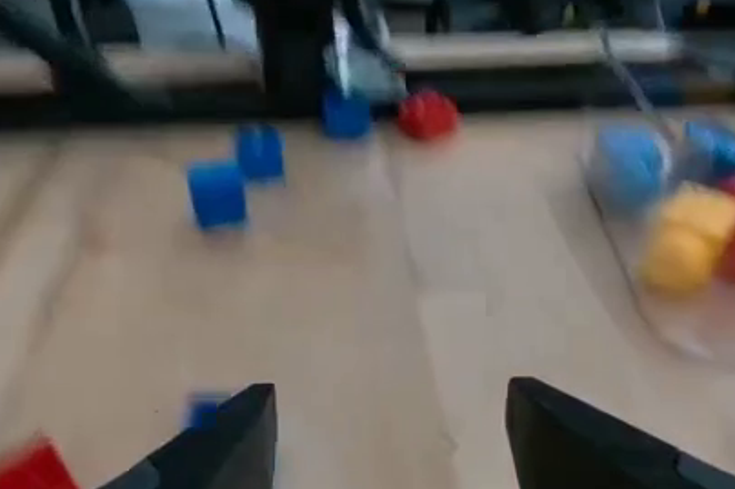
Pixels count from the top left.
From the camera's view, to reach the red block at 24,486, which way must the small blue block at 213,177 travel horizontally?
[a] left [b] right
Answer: a
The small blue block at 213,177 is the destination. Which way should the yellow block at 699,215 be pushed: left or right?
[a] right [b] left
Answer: b
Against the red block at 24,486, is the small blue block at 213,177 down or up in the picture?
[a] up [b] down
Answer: a
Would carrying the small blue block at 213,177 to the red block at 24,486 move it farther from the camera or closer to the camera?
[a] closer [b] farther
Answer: a
